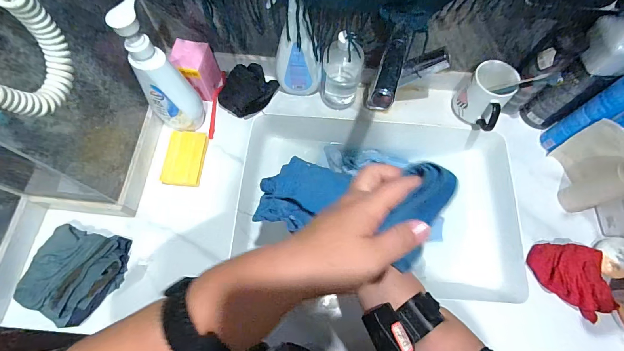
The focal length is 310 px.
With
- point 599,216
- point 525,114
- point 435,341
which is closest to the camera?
point 435,341

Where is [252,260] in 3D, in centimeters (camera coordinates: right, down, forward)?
(-4.4, 6.3, 23.3)

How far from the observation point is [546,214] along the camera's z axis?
0.605m

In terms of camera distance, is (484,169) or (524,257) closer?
(524,257)

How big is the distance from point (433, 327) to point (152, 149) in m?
0.565

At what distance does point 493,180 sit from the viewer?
2.156 ft

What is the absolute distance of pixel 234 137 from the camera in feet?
2.112

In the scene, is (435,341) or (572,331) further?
(572,331)

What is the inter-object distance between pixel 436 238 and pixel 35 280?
0.710m

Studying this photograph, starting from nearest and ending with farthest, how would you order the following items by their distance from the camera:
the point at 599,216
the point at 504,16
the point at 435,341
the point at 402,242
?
the point at 402,242, the point at 435,341, the point at 504,16, the point at 599,216

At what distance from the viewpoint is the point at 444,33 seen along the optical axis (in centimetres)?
57.2

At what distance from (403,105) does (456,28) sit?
0.176 metres

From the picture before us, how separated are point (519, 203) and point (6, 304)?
0.922 metres

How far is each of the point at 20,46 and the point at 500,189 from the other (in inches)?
30.79

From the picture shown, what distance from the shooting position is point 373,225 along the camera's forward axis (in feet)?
0.771

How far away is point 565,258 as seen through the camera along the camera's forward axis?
0.525 m

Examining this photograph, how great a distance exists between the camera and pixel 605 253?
542 millimetres

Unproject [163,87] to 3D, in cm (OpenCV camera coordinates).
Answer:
(-24.6, -14.6, 52.2)

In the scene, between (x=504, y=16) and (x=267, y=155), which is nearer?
(x=504, y=16)

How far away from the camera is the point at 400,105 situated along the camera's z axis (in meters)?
0.684

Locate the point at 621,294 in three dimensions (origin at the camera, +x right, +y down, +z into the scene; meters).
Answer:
(0.499, 0.191, 0.507)

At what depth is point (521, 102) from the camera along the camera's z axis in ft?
2.077

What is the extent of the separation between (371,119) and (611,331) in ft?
1.800
